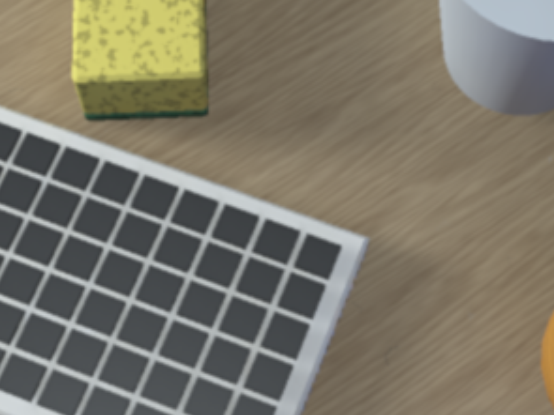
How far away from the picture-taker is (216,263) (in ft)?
1.736

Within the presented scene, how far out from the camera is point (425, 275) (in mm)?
545

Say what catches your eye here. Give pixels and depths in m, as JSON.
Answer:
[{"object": "sponge", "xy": [139, 14], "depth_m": 0.553}]

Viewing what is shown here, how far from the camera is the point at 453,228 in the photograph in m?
0.554

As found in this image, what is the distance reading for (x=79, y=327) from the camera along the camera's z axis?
0.521 m

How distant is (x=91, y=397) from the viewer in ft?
1.659

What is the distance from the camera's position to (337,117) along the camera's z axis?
0.576m

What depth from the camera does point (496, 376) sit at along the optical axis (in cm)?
52.6
